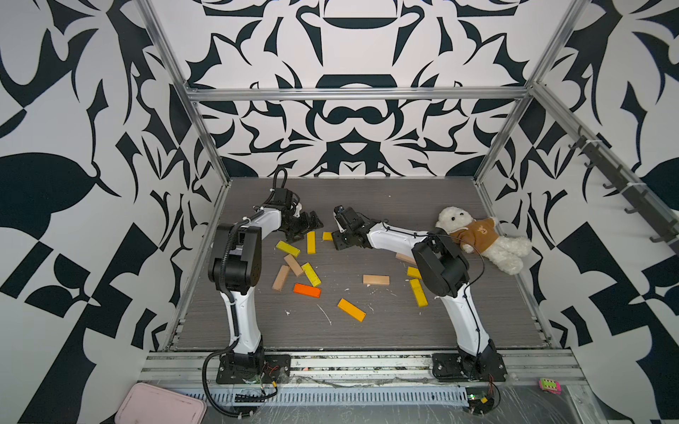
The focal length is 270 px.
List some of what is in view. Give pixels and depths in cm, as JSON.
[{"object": "amber orange block", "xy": [353, 311], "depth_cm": 85.3}, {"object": "natural wood block tilted", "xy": [292, 262], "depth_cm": 95.8}, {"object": "aluminium front rail", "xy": [525, 367], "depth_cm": 77.3}, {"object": "pink tray", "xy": [152, 402], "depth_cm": 69.8}, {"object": "yellow block right long", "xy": [421, 300], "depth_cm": 87.2}, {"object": "natural wood block", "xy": [278, 283], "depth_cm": 90.6}]
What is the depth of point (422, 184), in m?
1.255
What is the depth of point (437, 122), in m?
1.062
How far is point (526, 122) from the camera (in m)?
1.000
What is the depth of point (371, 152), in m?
1.172
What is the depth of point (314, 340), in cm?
80.9
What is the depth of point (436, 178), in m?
1.277
